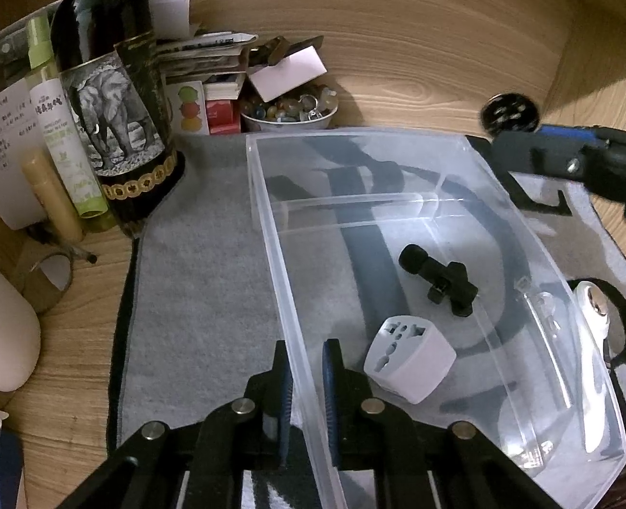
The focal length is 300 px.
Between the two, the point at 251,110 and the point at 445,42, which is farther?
the point at 445,42

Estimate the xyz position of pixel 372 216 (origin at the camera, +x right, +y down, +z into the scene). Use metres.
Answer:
(0.050, -0.032, 0.243)

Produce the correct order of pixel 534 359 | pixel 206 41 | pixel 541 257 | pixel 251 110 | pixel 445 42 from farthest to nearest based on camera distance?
pixel 445 42, pixel 251 110, pixel 206 41, pixel 534 359, pixel 541 257

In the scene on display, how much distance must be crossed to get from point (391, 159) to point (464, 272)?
0.101m

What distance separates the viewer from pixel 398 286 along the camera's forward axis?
0.202 meters

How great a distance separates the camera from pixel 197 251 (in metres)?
0.207

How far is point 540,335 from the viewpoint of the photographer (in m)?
0.183

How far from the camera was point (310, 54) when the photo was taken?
24.7 cm

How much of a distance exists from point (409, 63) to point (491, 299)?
320 millimetres

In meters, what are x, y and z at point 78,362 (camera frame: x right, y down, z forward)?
(-0.171, 0.075, 0.154)

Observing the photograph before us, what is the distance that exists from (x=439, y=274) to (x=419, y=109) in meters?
0.309

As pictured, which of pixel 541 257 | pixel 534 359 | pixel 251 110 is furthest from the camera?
pixel 251 110

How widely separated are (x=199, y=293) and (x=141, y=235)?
68mm

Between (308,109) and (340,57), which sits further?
(340,57)

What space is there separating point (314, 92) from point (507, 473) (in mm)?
345

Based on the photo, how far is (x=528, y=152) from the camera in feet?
0.314

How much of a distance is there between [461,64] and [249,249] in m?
0.400

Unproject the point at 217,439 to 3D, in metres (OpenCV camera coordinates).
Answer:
(-0.023, 0.045, 0.059)

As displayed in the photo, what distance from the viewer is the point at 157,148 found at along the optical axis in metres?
0.180

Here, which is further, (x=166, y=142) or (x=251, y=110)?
(x=251, y=110)

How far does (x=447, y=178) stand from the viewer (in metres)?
0.221

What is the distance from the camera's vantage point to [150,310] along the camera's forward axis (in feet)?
0.582

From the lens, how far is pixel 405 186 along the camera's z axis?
230 mm
